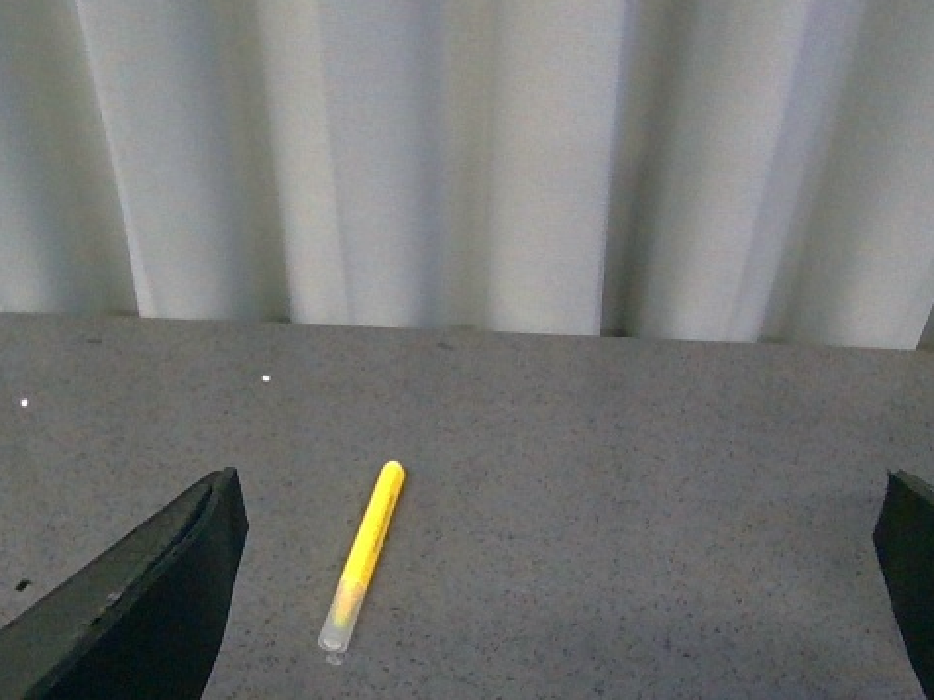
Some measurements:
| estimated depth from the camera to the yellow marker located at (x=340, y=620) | 40.1 cm |
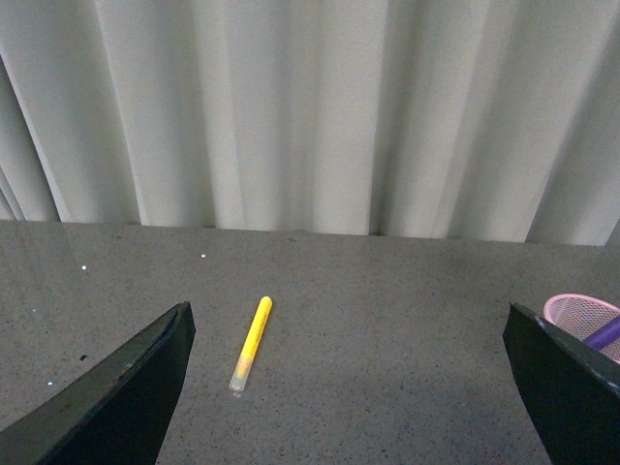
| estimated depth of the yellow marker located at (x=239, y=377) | 40.1 cm |
